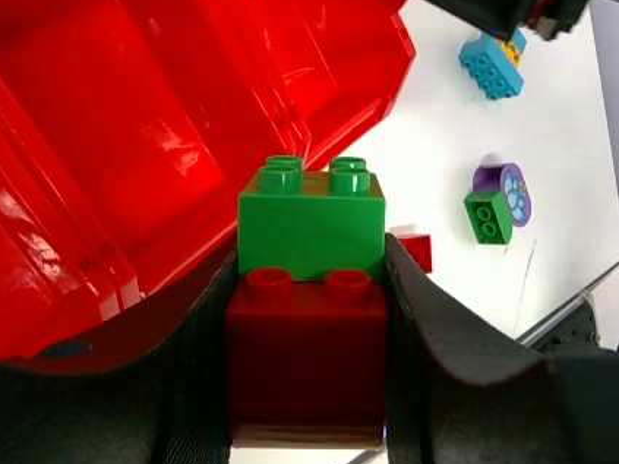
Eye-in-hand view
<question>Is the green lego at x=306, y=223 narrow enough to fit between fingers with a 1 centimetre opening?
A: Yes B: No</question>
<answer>B: No</answer>
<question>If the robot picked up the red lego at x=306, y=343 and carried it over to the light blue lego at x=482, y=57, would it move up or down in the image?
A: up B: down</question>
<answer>A: up</answer>
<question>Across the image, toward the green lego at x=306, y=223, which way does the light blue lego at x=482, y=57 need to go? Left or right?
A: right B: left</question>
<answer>B: left</answer>
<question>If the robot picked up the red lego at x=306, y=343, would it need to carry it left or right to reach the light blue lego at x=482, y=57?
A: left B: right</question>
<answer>B: right</answer>
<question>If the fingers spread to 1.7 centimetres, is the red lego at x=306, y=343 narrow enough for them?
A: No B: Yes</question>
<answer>A: No</answer>
